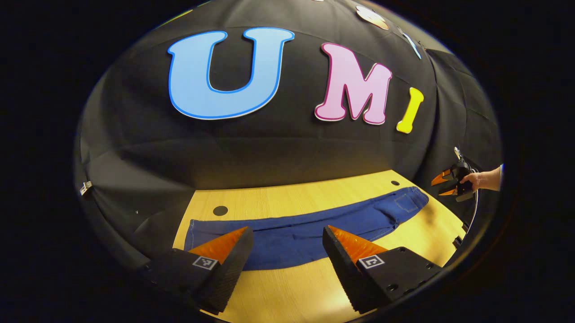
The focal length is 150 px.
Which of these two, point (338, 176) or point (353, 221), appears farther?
point (338, 176)

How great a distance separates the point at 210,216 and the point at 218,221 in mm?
46

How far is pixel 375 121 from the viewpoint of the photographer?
0.44m

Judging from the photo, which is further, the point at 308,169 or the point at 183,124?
the point at 308,169

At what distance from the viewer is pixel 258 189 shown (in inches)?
20.34

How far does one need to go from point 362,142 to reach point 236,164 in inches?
17.96

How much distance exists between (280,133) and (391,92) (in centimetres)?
46.4

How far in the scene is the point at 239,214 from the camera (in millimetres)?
408

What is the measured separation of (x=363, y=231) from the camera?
1.140 ft

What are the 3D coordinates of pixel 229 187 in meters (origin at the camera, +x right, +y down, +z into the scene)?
(-0.204, 0.091, 0.471)

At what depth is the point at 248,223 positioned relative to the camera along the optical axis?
1.216ft

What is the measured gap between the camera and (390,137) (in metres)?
0.51

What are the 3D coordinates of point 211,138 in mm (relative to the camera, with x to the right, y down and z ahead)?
(-202, -78, 339)

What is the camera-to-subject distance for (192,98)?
0.25 m

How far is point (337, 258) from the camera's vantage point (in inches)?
3.45

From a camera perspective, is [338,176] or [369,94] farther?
[338,176]

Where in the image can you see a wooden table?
[292,287]

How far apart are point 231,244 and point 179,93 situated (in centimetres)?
35.6
